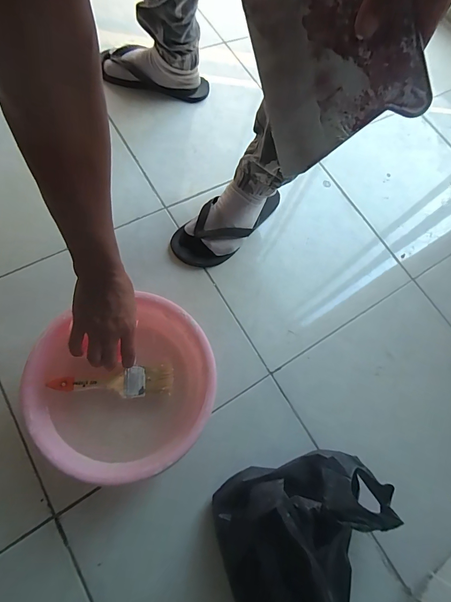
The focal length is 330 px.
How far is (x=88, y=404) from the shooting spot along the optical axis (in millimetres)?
513

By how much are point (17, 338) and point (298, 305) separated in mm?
528

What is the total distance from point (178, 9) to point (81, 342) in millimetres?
613

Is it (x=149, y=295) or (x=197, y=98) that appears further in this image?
(x=197, y=98)

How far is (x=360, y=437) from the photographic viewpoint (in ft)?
2.011

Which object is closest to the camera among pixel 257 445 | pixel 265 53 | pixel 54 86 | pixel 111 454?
pixel 54 86

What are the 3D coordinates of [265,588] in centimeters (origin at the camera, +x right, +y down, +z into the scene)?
(5.0, 35.8, 42.4)

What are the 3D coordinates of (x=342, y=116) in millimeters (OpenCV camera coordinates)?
(93, -147, 260)

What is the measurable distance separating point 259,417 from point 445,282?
0.541m

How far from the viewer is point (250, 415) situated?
60.2cm

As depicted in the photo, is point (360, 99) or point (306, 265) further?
point (306, 265)

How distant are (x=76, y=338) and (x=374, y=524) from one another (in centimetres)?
48.2

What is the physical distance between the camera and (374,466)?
1.955 feet

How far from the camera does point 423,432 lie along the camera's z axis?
2.119 feet

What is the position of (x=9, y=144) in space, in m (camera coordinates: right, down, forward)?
(-0.454, -0.329, 0.678)

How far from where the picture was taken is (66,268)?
0.622 meters

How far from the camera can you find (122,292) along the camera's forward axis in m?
0.442

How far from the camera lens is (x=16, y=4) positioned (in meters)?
0.200

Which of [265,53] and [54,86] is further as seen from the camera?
[265,53]

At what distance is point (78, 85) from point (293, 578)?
1.870 feet

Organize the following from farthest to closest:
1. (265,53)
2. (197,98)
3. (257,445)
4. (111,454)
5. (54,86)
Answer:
(197,98) → (257,445) → (111,454) → (265,53) → (54,86)

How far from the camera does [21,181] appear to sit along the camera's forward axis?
0.645m

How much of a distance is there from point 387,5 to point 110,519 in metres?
0.681
